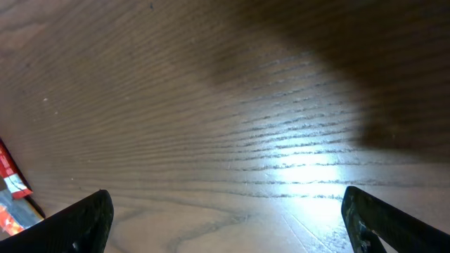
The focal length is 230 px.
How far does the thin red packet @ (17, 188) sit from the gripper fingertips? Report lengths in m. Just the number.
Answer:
0.367
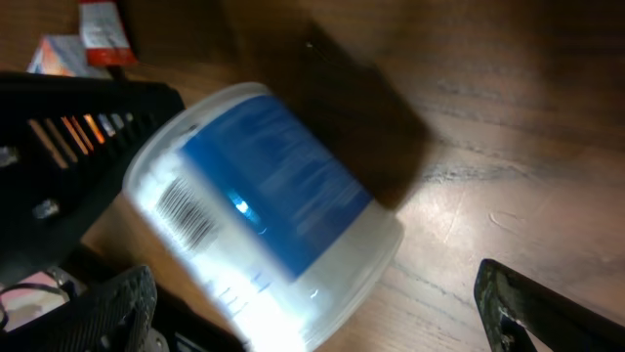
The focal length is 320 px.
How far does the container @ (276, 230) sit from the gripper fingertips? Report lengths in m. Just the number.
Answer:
0.022
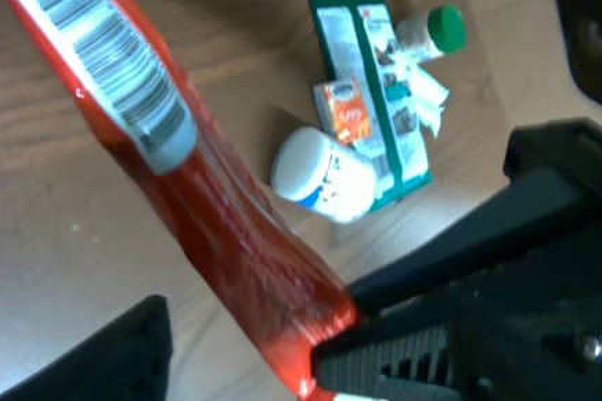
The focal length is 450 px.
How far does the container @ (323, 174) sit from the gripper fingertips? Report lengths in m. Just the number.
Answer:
0.333
